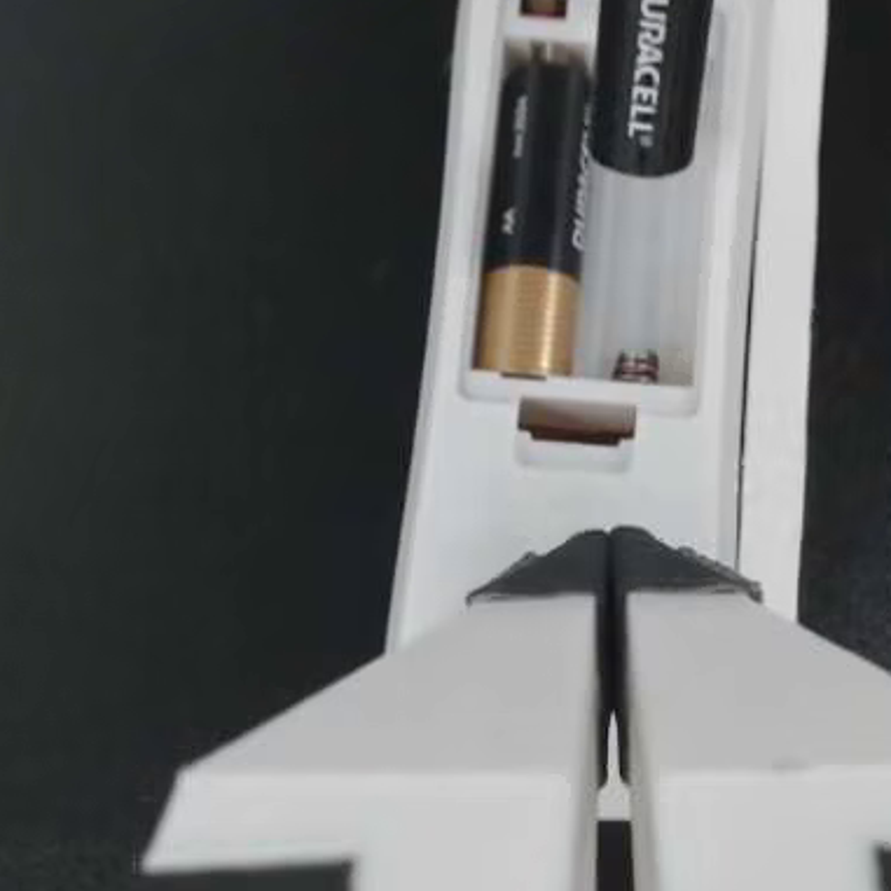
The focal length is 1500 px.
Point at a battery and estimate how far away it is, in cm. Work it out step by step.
Location: (534, 220)
Edge pixels: (490, 206), (584, 214)
Span in pixels = sqrt((584 - 490)**2 + (214 - 206)**2) = 94 px
Actual span ~ 1.4 cm
Distance = focal length * actual span / span in pixels = 1500 * 1.4 / 94 = 22.3 cm
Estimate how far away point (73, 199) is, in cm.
24.0
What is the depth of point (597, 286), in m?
0.22
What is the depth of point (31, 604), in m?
0.23
